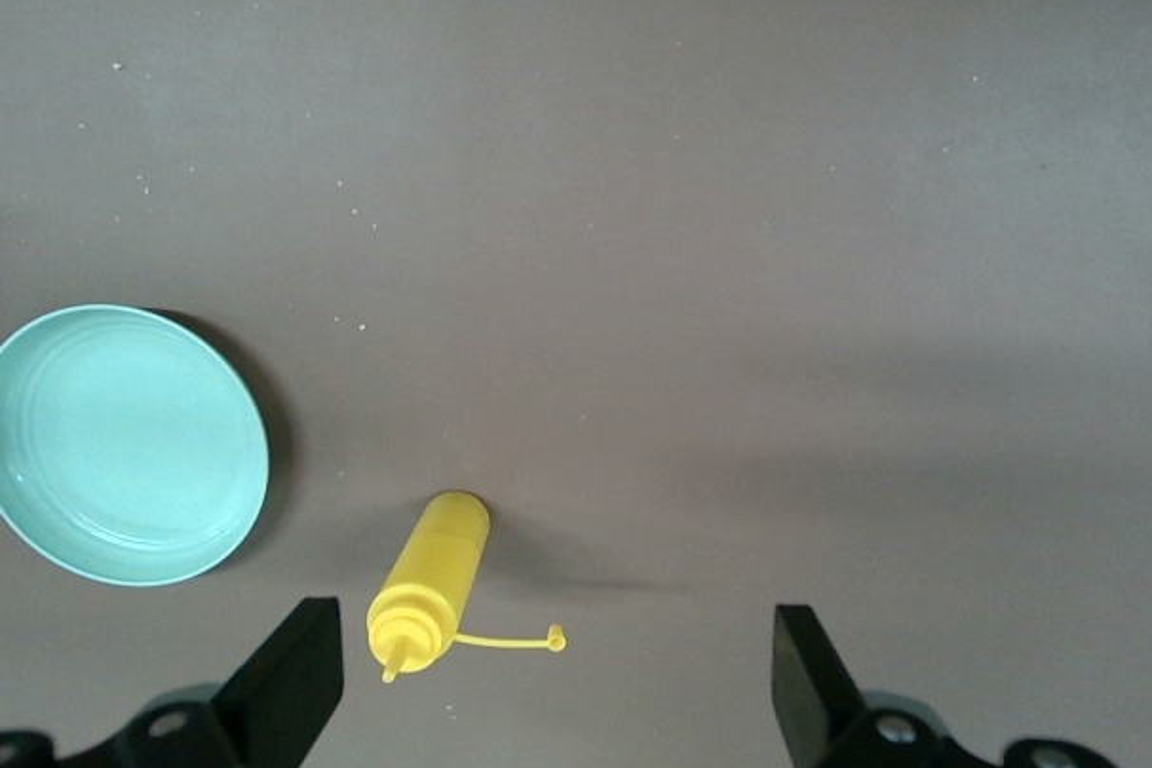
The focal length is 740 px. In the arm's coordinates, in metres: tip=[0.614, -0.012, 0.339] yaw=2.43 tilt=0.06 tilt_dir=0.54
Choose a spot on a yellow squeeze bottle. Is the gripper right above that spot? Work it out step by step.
Yellow squeeze bottle: at (415, 611)
Going straight down, the gripper lands at: (601, 352)
Gap right in the image ≈ -0.096 m
Gap up in the image ≈ -0.113 m
Image right, in the arm's axes = (cos(yaw), sin(yaw)) = (cos(2.43), sin(2.43)) = (-0.757, 0.653)
Image up, in the arm's axes = (-sin(yaw), cos(yaw)) = (-0.653, -0.757)
Move = gap right * image right + gap up * image up = -0.096 * (-0.757, 0.653) + (-0.113) * (-0.653, -0.757) = (0.146, 0.023) m
Target = tip + move = (0.614, -0.012) + (0.146, 0.023) = (0.760, 0.011) m
Length of the move = sqrt(0.146^2 + 0.023^2) = 0.148 m
Lined up (within 0.02 m)? 0.148 >= 0.02, so no
